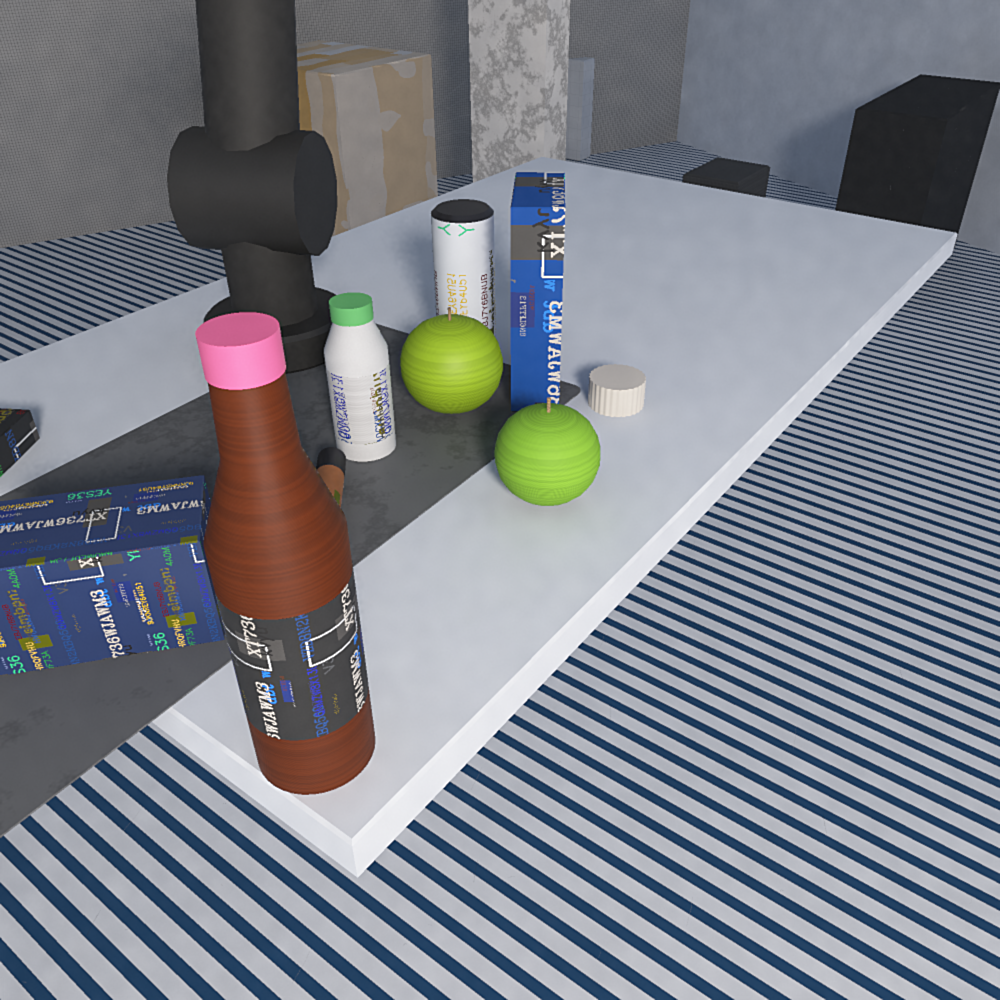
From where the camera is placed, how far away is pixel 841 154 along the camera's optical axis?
124.79 inches

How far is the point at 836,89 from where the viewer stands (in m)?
3.112

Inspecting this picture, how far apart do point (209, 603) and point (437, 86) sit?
319.8cm

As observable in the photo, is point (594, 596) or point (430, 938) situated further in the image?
point (430, 938)

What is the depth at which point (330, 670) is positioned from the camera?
1.314ft

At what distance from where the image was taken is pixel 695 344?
846 millimetres

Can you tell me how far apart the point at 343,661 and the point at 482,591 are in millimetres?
168

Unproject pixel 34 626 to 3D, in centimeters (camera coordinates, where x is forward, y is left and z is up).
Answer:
(49.0, 25.3, -6.9)

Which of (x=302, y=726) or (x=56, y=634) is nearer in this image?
(x=302, y=726)

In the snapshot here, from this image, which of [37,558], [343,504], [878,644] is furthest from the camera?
[878,644]

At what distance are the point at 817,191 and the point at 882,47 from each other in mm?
516

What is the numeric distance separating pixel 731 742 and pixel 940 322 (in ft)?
5.264

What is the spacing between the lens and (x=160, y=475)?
670 millimetres

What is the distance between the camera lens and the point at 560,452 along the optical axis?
59.1cm

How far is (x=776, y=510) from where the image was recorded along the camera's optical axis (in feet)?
5.517

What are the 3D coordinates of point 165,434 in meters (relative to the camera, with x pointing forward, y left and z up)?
(0.718, 0.266, 0.052)

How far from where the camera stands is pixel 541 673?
52.7cm
